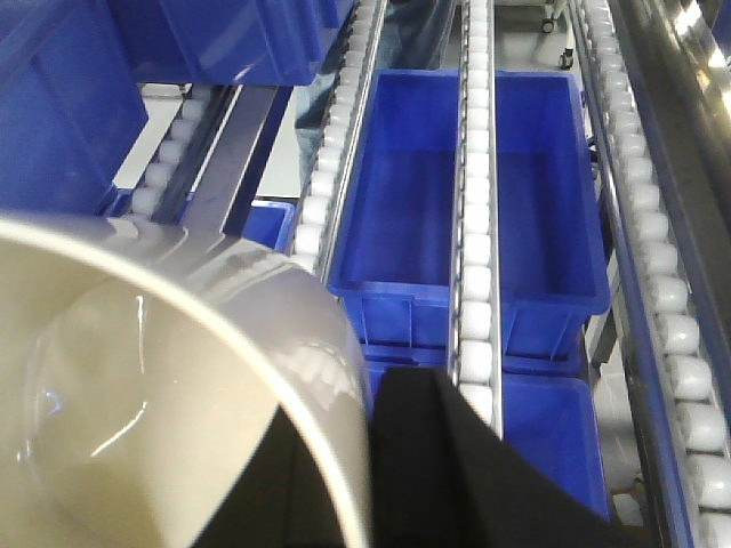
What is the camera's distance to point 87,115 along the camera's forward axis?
0.499m

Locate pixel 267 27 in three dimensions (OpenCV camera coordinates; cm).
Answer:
(-9.3, -21.7, 54.4)

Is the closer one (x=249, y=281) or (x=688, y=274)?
(x=249, y=281)

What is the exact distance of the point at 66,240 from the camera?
0.255ft

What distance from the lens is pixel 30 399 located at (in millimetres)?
144

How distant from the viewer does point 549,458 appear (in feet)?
2.545

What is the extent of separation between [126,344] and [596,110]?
23.56 inches

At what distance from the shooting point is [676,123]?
0.611m

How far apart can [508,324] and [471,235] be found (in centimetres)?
28.0

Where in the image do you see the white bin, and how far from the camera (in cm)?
(149, 377), 15.4 cm

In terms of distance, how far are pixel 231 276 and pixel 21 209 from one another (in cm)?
39.8

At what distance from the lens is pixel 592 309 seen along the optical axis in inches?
27.23

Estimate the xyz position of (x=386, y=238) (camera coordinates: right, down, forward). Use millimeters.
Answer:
(36, -29, 961)

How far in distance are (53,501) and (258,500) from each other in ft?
0.338

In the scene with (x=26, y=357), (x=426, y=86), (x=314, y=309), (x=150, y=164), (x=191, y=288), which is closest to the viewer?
(x=191, y=288)

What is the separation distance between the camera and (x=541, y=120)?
3.332 ft

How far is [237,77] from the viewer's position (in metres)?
0.598

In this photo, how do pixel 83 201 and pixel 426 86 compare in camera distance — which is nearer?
pixel 83 201
